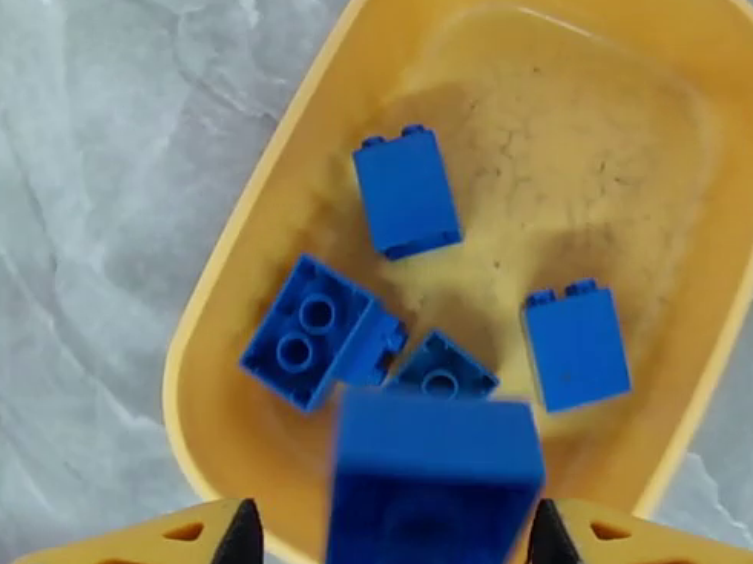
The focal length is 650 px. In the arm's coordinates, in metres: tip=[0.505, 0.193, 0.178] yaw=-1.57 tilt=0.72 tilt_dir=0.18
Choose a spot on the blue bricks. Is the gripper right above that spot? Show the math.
Blue bricks: pixel (405, 192)
Going straight down, the gripper lands at: (458, 422)
Offset right in the picture ≈ -0.016 m
Offset up in the picture ≈ 0.086 m
Picture right, in the arm's axes = (cos(yaw), sin(yaw)) = (cos(-1.57), sin(-1.57)) = (0.001, -1.000)
Picture up, in the arm's axes = (-sin(yaw), cos(yaw)) = (1.000, 0.001)
Move = offset right * picture right + offset up * picture up = -0.016 * (0.001, -1.000) + 0.086 * (1.000, 0.001) = (0.086, 0.016) m
New position = tip + move = (0.505, 0.193) + (0.086, 0.016) = (0.591, 0.209) m
Distance to move = sqrt(0.086^2 + 0.016^2) = 0.087 m
Lined up (within 0.02 m)? 0.087 >= 0.02, so no
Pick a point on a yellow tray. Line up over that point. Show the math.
Yellow tray: pixel (744, 77)
Going straight down, the gripper lands at: (458, 422)
Offset right in the picture ≈ 0.117 m
Offset up in the picture ≈ 0.124 m
Picture right, in the arm's axes = (cos(yaw), sin(yaw)) = (cos(-1.57), sin(-1.57)) = (0.001, -1.000)
Picture up, in the arm's axes = (-sin(yaw), cos(yaw)) = (1.000, 0.001)
Move = offset right * picture right + offset up * picture up = 0.117 * (0.001, -1.000) + 0.124 * (1.000, 0.001) = (0.124, -0.117) m
New position = tip + move = (0.505, 0.193) + (0.124, -0.117) = (0.629, 0.076) m
Distance to move = sqrt(0.124^2 + (-0.117)^2) = 0.170 m
Lined up before moving (within 0.02 m)? 0.170 >= 0.02, so no
